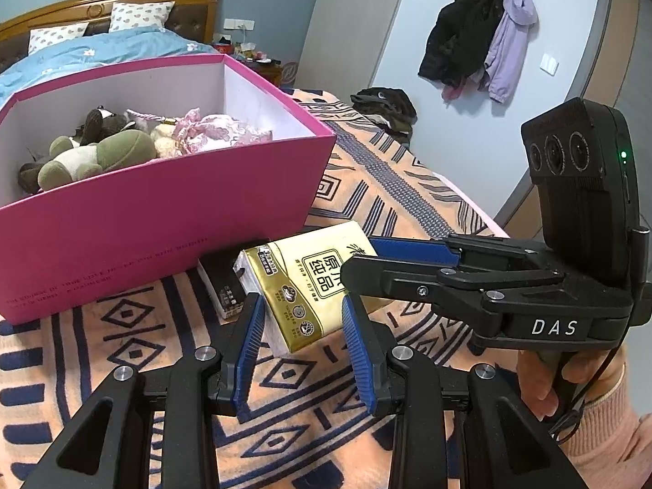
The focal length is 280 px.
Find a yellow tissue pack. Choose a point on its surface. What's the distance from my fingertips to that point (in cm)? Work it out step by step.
Where the fingertips would meet: at (304, 303), depth ~ 13.1 cm
Yellow tissue pack: at (296, 271), depth ~ 13.1 cm
Ahead = object depth - fingertip depth = 13.1 - 13.1 = 0.0 cm
Right of the fingertips ~ -0.4 cm
Down from the fingertips ~ -1.5 cm
Straight-line distance = sqrt(ahead**2 + right**2 + down**2) = sqrt(0.0**2 + (-0.4)**2 + (-1.5)**2) = 1.6 cm
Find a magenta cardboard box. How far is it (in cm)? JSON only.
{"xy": [78, 258], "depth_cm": 13.3}
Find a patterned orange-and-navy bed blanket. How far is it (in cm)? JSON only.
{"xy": [303, 437], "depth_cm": 14.6}
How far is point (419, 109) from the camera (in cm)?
146.7
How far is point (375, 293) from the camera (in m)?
0.124
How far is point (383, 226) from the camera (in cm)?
31.3
